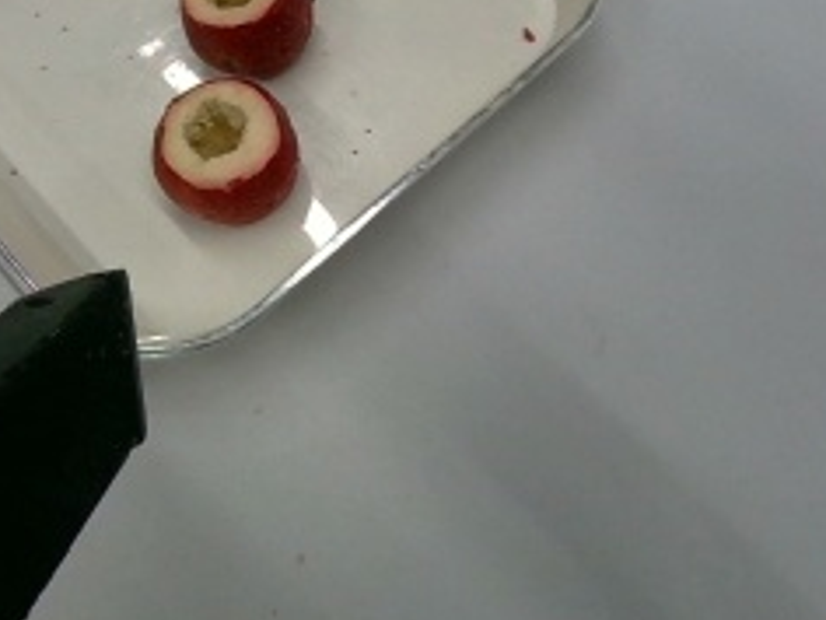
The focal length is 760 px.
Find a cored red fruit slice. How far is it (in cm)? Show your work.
Position in the image: (225, 159)
Edges: (227, 78), (227, 222)
Span in pixels = 222 − 78 = 144 px
Physical span ≈ 3.0 cm
Depth = focal length × physical span ÷ span in pixels = 760 × 3.0 ÷ 144 = 15.8 cm
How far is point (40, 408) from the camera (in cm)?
7.2
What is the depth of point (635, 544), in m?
0.15
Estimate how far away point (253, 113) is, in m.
0.16
